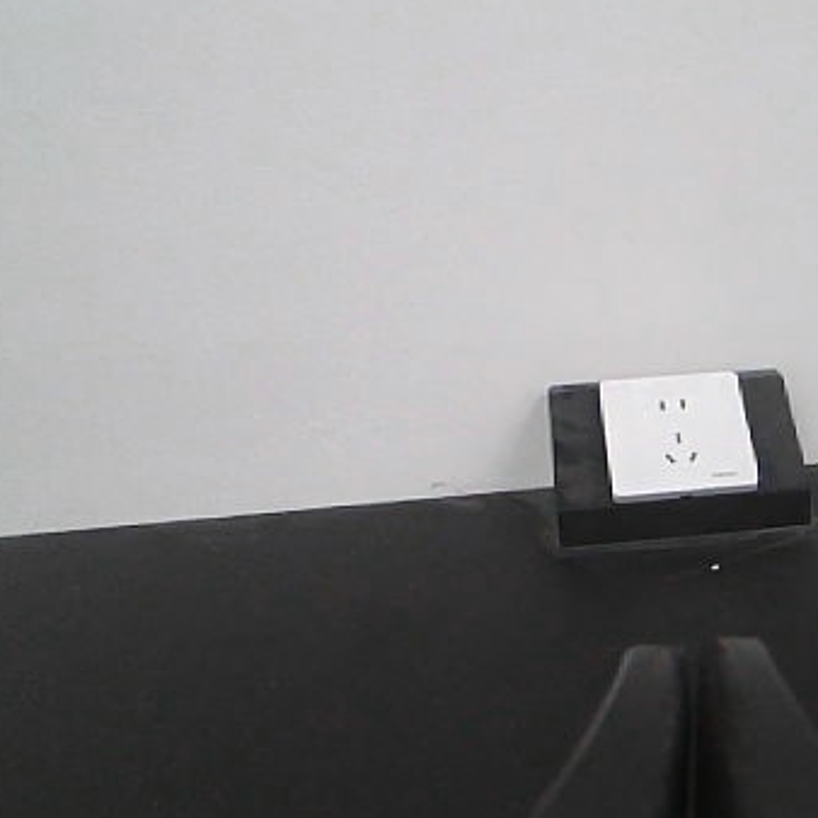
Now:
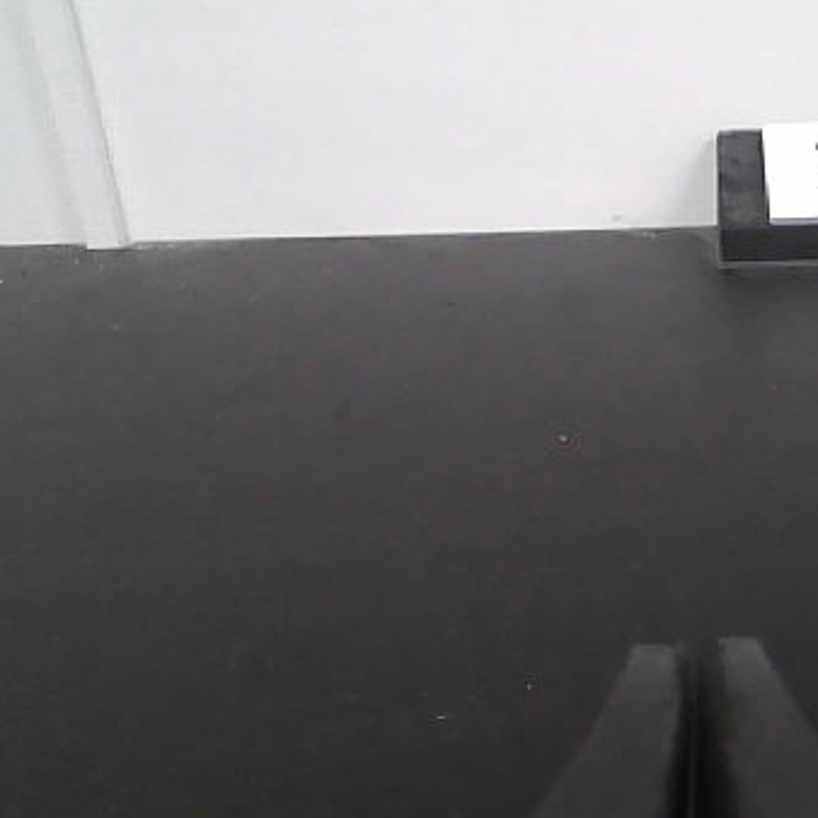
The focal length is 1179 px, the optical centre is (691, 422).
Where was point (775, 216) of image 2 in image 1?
[619, 493]
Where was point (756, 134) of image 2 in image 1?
[592, 389]
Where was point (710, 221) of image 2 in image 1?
[545, 483]
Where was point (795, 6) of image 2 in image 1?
[627, 253]
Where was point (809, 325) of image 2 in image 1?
[665, 647]
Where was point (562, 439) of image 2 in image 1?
out of view
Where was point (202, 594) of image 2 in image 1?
out of view
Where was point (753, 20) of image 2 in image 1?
[582, 269]
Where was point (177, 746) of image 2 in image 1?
out of view
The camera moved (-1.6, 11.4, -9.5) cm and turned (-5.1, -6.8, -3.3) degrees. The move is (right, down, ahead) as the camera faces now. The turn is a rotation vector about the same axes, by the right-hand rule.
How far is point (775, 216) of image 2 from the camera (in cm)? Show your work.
Match in image 1: (619, 493)
Lens distortion: small
Corrected for the turn = (619, 493) rotated by (5.1, 6.8, 3.3) degrees = (758, 388)
Shift in y = 388 - 216 = 172 px
Pixels from centre = 388 - 422 = -34 px
Depth = (focal length * move down - pixels from centre * move ahead) / shift = (1179 * 11.4 - (-34) * (-9.5)) / 172 = (13440.6 - 323) / 172 = 13117.6 / 172 = 76.3 cm
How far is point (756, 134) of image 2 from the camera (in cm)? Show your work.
Match in image 1: (592, 389)
Lens distortion: small
Corrected for the turn = (592, 389) rotated by (5.1, 6.8, 3.3) degrees = (737, 282)
Shift in y = 282 - 134 = 148 px
Pixels from centre = 282 - 422 = -140 px
Depth = (focal length * move down - pixels from centre * move ahead) / shift = (1179 * 11.4 - (-140) * (-9.5)) / 148 = (13440.6 - 1330) / 148 = 12110.6 / 148 = 81.8 cm
